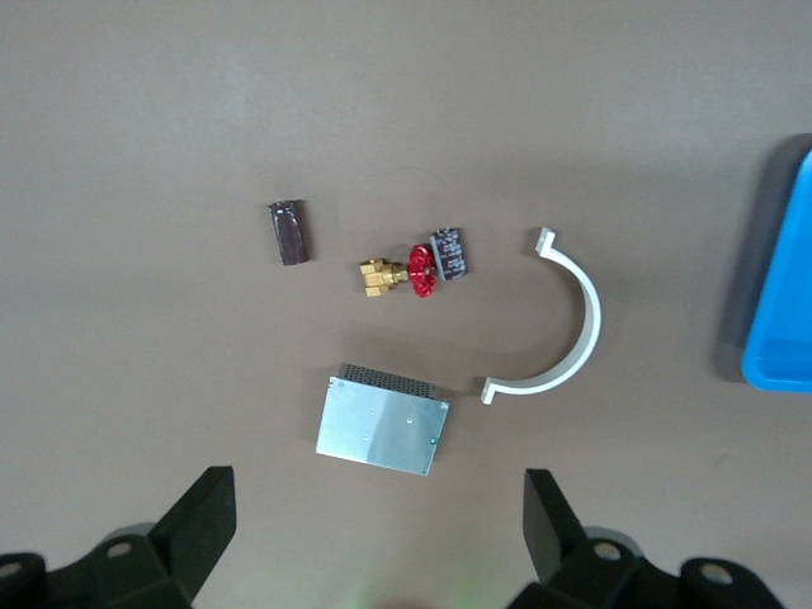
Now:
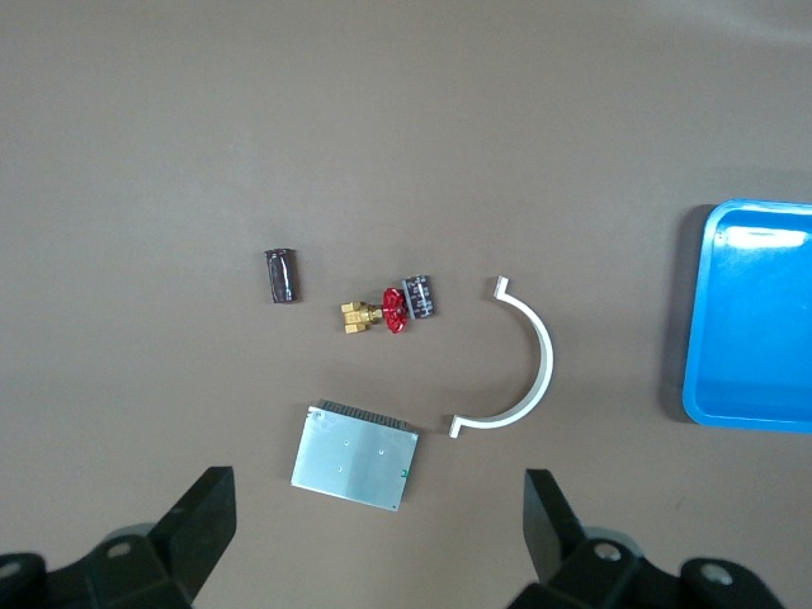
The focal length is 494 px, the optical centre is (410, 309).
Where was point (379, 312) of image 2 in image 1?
[405, 275]
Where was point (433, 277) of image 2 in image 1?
[465, 229]
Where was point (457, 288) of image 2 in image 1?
[493, 241]
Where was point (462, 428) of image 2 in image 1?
[496, 394]
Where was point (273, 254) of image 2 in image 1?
[278, 209]
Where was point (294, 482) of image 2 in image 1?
[319, 450]
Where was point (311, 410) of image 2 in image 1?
[332, 380]
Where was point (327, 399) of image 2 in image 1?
[349, 362]
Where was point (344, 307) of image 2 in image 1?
[364, 268]
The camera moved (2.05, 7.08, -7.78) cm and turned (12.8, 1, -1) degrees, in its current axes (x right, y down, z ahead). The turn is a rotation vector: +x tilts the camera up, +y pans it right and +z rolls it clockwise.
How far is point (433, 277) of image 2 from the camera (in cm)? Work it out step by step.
In image 1: (465, 229)
Lens distortion: small
With the camera's turn undone = (465, 229) rotated by (-12.8, -1, 1) degrees = (456, 341)
Parallax in y = 341 - 277 = 64 px
Pixels from centre = 341 - 309 = 32 px
Depth = (focal length × move down - pixels from centre × move ahead) / parallax = (494 × 7.08 - 32 × (-7.78)) / 64 = (3497.52 - (-248.96)) / 64 = 3746.48 / 64 = 58.5 cm
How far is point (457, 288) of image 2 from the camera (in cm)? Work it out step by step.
In image 1: (493, 241)
Lens distortion: small
With the camera's turn undone = (493, 241) rotated by (-12.8, -1, 1) degrees = (484, 353)
Parallax in y = 353 - 288 = 65 px
Pixels from centre = 353 - 309 = 44 px
Depth = (focal length × move down - pixels from centre × move ahead) / parallax = (494 × 7.08 - 44 × (-7.78)) / 65 = (3497.52 - (-342.32)) / 65 = 3839.84 / 65 = 59.1 cm
